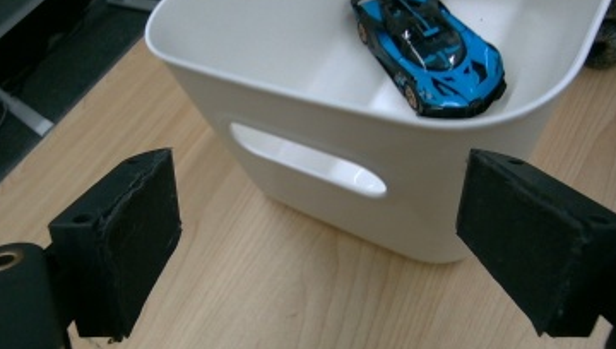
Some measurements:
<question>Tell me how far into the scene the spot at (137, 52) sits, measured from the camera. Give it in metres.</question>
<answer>roughly 0.443 m</answer>
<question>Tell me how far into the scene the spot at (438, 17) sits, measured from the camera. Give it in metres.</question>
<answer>roughly 0.290 m</answer>
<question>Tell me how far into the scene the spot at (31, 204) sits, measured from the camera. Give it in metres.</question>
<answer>roughly 0.348 m</answer>
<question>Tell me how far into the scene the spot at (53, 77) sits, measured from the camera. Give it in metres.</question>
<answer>roughly 1.743 m</answer>
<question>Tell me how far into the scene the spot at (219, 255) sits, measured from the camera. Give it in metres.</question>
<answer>roughly 0.270 m</answer>
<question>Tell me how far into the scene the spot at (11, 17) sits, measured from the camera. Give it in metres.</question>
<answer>roughly 1.567 m</answer>
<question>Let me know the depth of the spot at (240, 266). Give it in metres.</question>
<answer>roughly 0.262 m</answer>
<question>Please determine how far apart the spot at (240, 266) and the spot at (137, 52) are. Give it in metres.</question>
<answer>roughly 0.322 m</answer>
